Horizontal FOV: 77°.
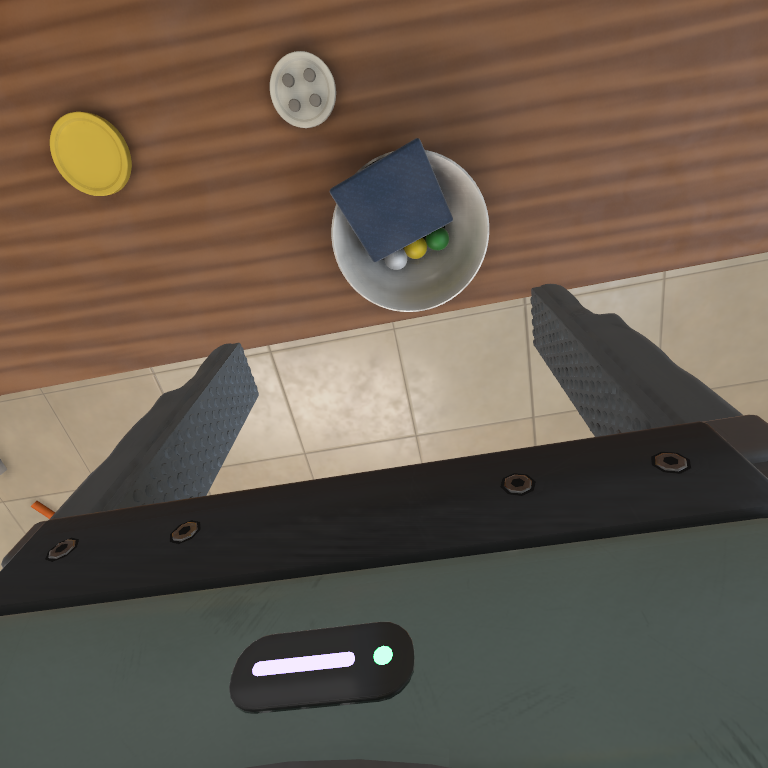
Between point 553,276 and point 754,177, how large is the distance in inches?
8.17

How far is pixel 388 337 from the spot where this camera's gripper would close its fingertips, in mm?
1234

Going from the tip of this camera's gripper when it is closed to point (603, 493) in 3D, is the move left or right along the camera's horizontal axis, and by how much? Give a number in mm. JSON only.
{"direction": "right", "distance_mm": 28}

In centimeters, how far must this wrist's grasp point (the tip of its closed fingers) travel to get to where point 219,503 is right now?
11.6

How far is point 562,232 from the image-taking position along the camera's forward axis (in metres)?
0.50

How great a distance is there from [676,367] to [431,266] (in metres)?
0.42

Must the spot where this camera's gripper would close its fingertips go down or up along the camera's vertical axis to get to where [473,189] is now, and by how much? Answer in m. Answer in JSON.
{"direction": "up", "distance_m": 0.162}

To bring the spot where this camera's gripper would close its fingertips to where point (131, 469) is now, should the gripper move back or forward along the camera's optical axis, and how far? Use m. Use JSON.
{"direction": "back", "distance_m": 0.070}

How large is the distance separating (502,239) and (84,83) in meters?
0.43

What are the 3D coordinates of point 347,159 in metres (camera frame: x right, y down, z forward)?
(-0.036, -0.222, 0.473)

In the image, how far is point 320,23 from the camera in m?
0.42

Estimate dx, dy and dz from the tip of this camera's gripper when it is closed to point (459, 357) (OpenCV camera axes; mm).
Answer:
(226, -64, 1253)

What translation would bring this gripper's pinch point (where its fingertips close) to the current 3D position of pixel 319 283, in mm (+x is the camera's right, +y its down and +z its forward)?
(-73, -96, 345)

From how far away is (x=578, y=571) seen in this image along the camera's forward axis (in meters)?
0.05

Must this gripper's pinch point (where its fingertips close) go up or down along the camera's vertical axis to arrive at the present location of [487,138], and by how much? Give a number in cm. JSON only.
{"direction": "up", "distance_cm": 22.2}

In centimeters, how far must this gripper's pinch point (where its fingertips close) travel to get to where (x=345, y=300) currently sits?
36.5

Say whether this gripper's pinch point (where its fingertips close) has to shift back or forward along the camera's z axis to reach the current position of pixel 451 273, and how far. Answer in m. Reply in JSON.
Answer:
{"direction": "forward", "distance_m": 0.312}

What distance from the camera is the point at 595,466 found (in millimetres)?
68

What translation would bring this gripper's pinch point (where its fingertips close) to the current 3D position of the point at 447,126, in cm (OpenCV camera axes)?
(6.0, -23.2, 27.3)

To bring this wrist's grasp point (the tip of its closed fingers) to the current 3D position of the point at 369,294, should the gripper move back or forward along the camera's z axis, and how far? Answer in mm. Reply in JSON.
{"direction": "forward", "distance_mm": 300}
